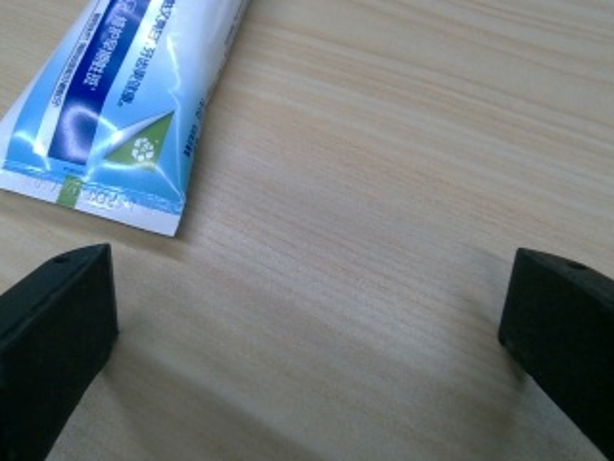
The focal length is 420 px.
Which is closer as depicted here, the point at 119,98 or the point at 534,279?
the point at 534,279

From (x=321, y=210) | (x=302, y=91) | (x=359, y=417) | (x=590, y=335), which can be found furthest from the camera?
(x=302, y=91)

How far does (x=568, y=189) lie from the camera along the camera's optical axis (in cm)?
12.5

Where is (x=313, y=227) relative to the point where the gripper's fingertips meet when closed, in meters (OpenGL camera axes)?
(0.004, 0.007, 0.001)

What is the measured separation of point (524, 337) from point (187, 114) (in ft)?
0.30

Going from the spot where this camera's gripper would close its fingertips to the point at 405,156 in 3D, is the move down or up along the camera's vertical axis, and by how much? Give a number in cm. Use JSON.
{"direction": "up", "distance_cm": 2.8}

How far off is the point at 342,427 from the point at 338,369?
0.47 inches

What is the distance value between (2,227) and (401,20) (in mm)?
147

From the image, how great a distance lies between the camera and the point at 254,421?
3.50 inches

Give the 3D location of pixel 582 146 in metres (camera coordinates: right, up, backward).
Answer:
(0.082, 0.025, -0.133)

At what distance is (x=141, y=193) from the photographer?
10.1 cm

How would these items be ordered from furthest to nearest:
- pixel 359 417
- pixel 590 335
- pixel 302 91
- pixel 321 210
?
1. pixel 302 91
2. pixel 321 210
3. pixel 359 417
4. pixel 590 335

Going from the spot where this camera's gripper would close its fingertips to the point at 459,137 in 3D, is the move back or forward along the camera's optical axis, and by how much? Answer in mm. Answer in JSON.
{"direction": "forward", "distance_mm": 18}

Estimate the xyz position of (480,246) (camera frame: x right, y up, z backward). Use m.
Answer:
(0.045, -0.004, -0.114)

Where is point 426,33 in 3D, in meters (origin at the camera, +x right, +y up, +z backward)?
(0.042, 0.070, -0.153)

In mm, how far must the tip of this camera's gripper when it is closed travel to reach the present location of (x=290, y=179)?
22

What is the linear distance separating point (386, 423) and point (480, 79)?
112mm

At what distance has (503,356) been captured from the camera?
0.10 m

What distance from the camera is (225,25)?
128mm

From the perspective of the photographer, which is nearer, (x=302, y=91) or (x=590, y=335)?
(x=590, y=335)

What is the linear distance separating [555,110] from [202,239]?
0.12 meters

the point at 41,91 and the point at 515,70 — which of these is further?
the point at 515,70

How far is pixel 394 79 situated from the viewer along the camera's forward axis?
0.14 m

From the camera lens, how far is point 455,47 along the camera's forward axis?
0.15m

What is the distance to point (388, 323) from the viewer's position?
10.2 cm

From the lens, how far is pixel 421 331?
0.333ft

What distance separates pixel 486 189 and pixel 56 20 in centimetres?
15.7
